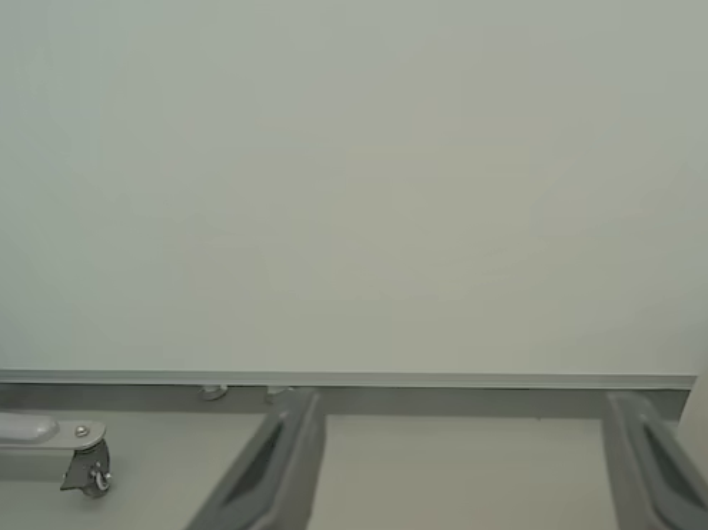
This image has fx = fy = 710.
- estimated depth of the spot at pixel (120, 290): 85.5 cm
- the spot at pixel (230, 80) to the spot at pixel (271, 513) straight line: 67.3 cm
- greater camera distance (the spot at pixel (119, 379), the spot at pixel (230, 80)): the spot at pixel (119, 379)
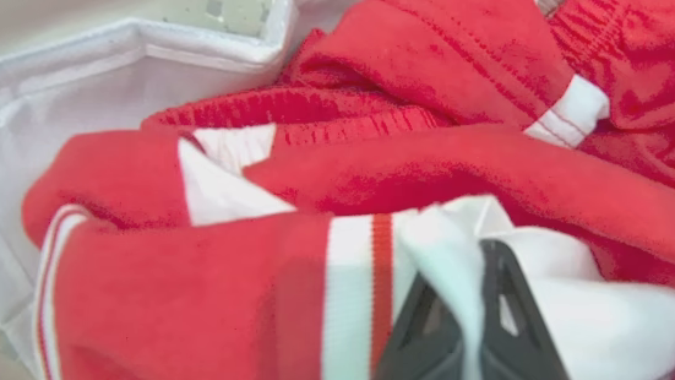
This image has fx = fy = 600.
- estimated depth of the white sheet located at (37, 86): 15.0 cm
- the spot at pixel (445, 283) to the white sheet located at (37, 86) straight line: 11.1 cm
- greater camera distance (the spot at pixel (276, 334), the spot at pixel (135, 16)): the spot at pixel (135, 16)
